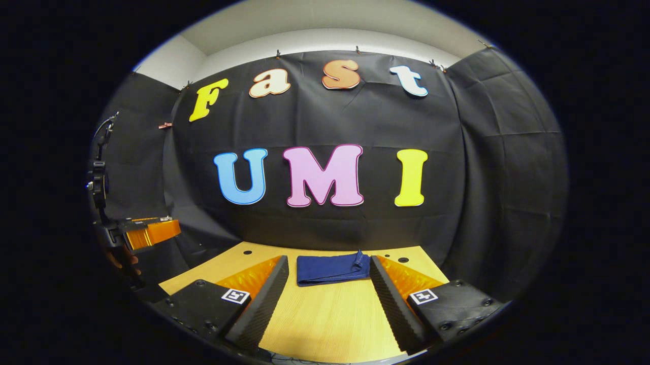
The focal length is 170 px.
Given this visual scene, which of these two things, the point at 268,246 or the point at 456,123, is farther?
the point at 268,246

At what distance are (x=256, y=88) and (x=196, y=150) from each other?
51.7 cm

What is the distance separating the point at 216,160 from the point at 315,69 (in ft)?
2.342

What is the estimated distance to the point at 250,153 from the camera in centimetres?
68.2

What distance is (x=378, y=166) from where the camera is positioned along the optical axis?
25.84 inches

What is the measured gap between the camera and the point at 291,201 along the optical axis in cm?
72.1

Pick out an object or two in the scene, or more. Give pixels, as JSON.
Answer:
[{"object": "jeans", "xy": [332, 268]}]

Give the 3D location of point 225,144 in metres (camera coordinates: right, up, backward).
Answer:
(-0.507, 0.238, -0.678)

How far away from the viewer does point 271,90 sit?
61.3 cm

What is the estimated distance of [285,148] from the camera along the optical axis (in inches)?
26.53

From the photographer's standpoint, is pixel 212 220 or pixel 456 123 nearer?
pixel 456 123

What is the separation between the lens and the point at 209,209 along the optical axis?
2.530 ft

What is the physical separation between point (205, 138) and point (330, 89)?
28.05 inches

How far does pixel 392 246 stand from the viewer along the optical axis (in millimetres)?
744

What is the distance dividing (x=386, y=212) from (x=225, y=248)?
0.959m

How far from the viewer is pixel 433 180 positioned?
64.2cm

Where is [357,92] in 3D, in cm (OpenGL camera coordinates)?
(13.7, 47.2, -59.2)
